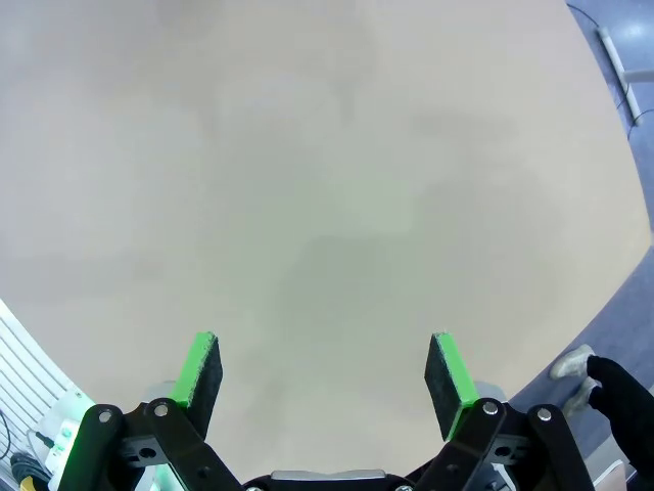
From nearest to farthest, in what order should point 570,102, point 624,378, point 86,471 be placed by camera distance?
point 86,471
point 570,102
point 624,378

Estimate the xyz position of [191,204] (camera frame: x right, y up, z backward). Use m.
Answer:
(-0.098, 0.035, -0.251)

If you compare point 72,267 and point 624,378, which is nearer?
point 72,267

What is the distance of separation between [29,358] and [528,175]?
0.63 metres

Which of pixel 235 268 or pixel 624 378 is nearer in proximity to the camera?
pixel 235 268

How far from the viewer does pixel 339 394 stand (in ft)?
1.03

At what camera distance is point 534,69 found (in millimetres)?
266

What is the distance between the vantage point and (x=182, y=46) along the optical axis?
0.22m

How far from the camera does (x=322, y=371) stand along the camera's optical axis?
11.96 inches

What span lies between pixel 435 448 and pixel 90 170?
424 mm

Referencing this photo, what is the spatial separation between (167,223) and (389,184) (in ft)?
0.55

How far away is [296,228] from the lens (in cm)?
26.9

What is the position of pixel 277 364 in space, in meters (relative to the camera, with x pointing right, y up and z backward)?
(-0.042, -0.092, -0.295)

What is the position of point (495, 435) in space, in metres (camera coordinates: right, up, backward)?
(0.042, -0.046, -0.079)

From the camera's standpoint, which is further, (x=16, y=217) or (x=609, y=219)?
(x=609, y=219)

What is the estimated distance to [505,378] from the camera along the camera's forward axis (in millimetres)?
348

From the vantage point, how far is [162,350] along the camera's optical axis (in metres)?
0.28

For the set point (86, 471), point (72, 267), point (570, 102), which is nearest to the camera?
point (86, 471)

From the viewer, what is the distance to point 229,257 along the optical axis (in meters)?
0.27

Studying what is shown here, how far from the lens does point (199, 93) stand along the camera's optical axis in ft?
0.76

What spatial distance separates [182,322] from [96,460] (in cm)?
21.4

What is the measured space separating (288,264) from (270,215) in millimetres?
39

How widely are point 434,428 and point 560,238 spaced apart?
0.23 m
